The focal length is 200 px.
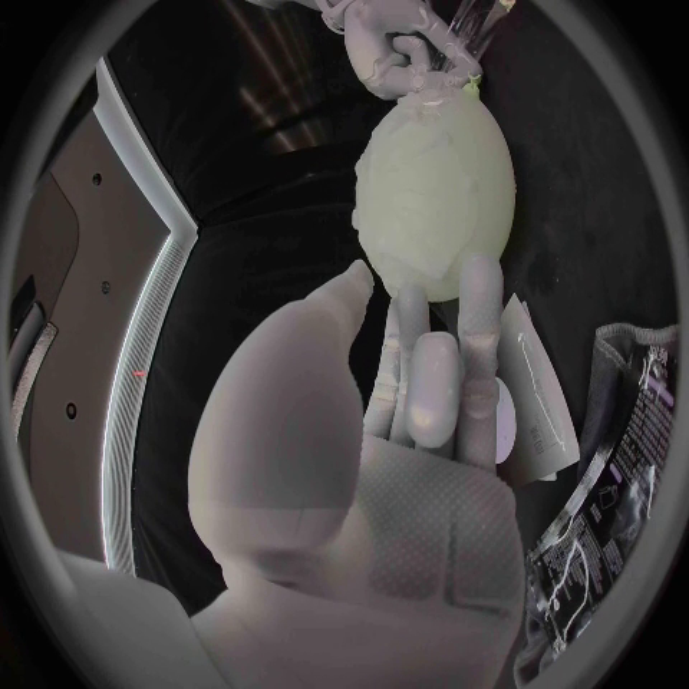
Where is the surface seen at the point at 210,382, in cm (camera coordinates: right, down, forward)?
(-67.3, 14.0, 83.0)

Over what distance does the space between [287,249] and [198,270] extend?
839 millimetres

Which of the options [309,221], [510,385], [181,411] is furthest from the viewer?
[309,221]

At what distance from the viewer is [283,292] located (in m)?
0.95

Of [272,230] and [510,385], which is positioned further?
[272,230]

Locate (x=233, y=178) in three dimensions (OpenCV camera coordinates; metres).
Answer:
(-0.902, -1.087, 1.191)

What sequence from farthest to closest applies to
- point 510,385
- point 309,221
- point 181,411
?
point 309,221 > point 181,411 > point 510,385

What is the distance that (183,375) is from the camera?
2.919 ft

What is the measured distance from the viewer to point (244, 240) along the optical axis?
47.90 inches

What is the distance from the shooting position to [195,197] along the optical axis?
123.3 centimetres

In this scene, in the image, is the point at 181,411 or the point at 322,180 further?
the point at 322,180

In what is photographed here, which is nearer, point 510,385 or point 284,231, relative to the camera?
point 510,385

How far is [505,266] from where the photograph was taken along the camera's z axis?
16.7 centimetres

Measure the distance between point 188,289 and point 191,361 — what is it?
59.8cm

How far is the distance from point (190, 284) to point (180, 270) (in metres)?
0.34

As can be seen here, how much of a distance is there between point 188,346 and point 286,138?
4.233 feet

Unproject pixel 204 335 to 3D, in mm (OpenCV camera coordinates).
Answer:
(-819, -57, 961)

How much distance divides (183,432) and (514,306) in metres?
1.23

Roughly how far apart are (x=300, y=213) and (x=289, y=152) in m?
0.42

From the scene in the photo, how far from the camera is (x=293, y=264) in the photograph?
3.332ft

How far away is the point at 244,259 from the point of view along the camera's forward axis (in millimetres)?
1133

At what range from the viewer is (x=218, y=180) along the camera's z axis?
3.853 feet

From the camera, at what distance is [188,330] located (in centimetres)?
101.1
